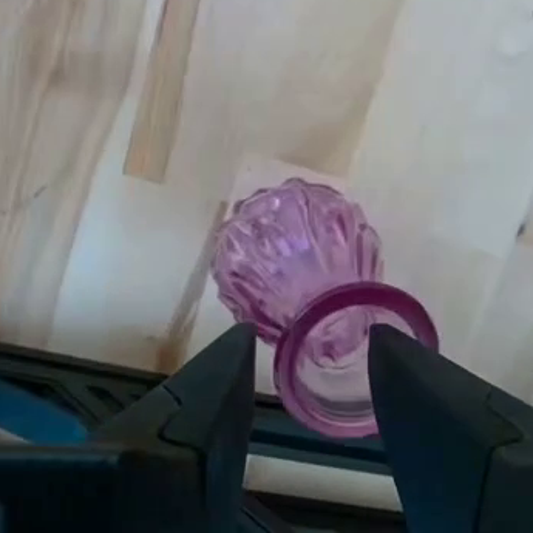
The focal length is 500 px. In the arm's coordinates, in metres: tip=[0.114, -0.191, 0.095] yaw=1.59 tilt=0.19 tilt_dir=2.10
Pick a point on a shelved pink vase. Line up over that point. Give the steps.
Shelved pink vase: pixel (295, 263)
Spot straight below the gripper: (317, 342)
Error right in the image: about 0.001 m
Error up in the image: about 0.010 m
Image right, in the arm's axes = (cos(yaw), sin(yaw)) = (cos(1.59), sin(1.59)) = (-0.019, 1.000)
Image up, in the arm's axes = (-sin(yaw), cos(yaw)) = (-1.000, -0.019)
Move = error right * image right + error up * image up = 0.001 * (-0.019, 1.000) + 0.010 * (-1.000, -0.019) = (-0.010, 0.001) m
Goal = tip + move = (0.114, -0.191) + (-0.010, 0.001) = (0.104, -0.190) m
Length of the move = sqrt((-0.010)^2 + 0.001^2) = 0.010 m
Lined up already (within 0.02 m)? 0.010 < 0.02, so yes
